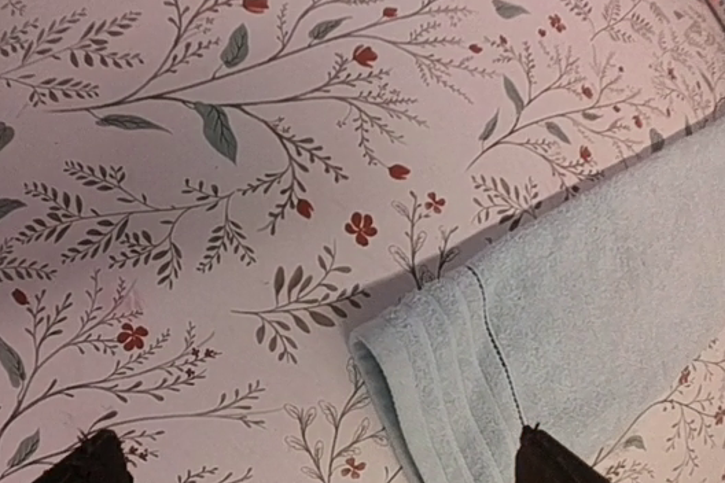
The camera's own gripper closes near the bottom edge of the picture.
- Would the gripper still be short of the towel at (x=569, y=324) after advancing 20cm in the direction it points?
- Nope
- Please say if the towel at (x=569, y=324) is on the left or right of the tool.
- Right
